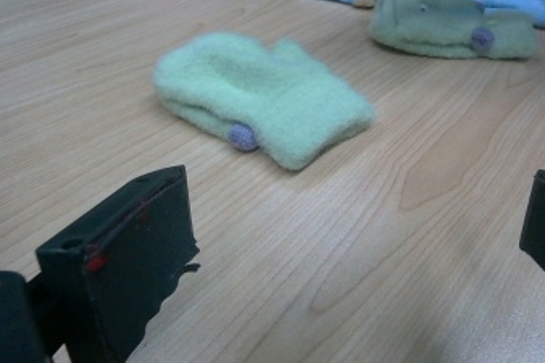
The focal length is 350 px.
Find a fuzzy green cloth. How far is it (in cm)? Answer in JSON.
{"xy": [260, 95], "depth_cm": 17.8}
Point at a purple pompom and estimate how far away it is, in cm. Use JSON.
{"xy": [242, 136], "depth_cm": 16.7}
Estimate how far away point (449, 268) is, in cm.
13.3
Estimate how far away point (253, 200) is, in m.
0.155
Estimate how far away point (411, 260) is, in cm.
13.5
